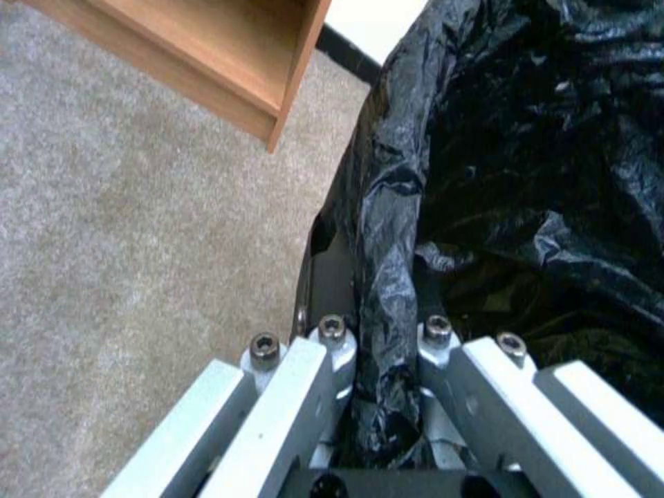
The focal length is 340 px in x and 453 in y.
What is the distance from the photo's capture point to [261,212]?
1.675ft

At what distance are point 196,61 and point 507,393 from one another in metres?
0.53

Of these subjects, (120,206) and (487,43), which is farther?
(120,206)

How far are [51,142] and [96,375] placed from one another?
226 millimetres

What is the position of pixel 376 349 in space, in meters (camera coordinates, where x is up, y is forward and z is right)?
(-0.020, 0.089, 0.012)

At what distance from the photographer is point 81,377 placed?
0.32 meters

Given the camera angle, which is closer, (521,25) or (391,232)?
(391,232)

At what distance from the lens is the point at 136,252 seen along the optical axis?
1.301ft

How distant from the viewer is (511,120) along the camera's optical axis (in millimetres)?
187

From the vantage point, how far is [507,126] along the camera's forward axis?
0.618ft

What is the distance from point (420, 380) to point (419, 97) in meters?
0.07

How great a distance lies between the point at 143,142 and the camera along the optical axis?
460mm

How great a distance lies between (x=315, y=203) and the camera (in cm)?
57.4

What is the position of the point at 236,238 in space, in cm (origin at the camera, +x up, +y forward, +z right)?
(1.0, 46.9, -13.2)

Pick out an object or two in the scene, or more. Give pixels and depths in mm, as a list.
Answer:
- black liner (387, 227): 99 mm

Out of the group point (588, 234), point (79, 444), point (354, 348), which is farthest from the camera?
point (79, 444)

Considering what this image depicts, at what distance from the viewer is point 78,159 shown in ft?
1.33

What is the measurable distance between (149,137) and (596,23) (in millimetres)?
490
